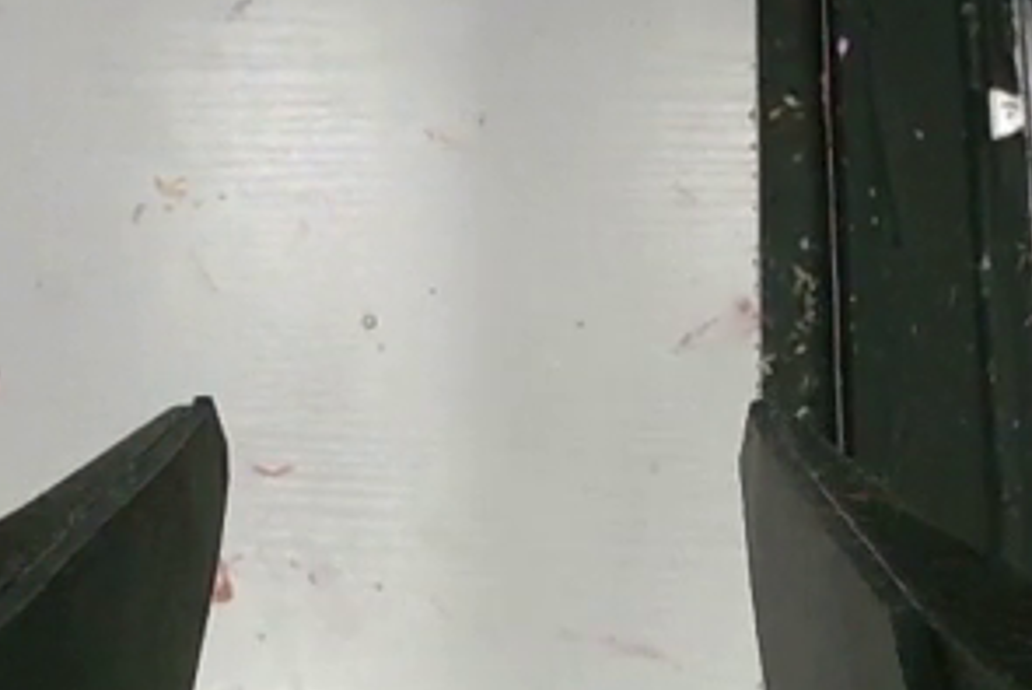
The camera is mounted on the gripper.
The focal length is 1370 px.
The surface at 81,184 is 0 mm above the table.
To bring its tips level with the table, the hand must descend 256 mm.
